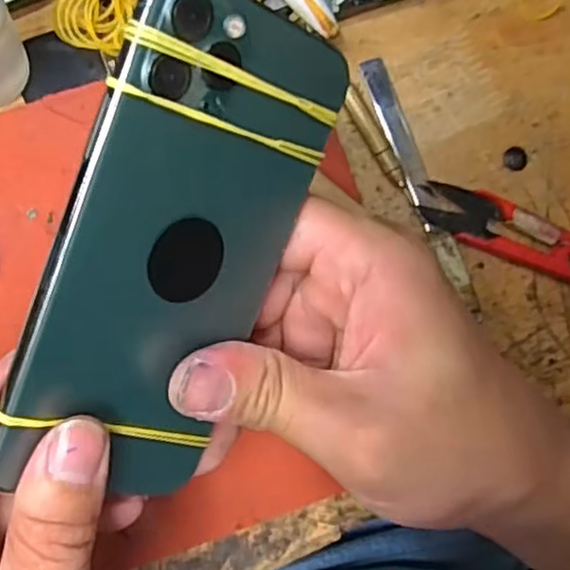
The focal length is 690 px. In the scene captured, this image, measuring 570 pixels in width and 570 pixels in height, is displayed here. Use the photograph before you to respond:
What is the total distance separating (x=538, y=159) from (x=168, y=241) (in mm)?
220

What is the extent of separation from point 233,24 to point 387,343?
10.0cm

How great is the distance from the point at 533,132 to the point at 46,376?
0.259 meters

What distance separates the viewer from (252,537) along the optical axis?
0.975 ft

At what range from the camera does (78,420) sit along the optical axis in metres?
0.175

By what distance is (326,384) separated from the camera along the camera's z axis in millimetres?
204

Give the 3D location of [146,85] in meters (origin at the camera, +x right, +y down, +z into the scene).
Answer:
(-0.034, -0.048, 0.161)

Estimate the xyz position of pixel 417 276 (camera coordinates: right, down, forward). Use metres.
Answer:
(0.036, -0.003, 0.207)

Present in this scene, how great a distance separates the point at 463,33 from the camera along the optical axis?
0.339m

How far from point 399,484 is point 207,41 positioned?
0.415 ft

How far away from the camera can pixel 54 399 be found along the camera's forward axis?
0.178m

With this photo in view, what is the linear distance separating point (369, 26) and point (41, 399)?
0.780ft

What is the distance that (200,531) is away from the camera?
0.292 meters

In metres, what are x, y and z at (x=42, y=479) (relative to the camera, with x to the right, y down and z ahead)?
(-0.063, 0.050, 0.171)

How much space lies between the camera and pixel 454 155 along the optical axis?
33.1 centimetres

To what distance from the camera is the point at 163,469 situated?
8.36 inches

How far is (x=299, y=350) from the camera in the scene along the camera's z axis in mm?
237

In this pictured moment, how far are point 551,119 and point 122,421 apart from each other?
0.252 m
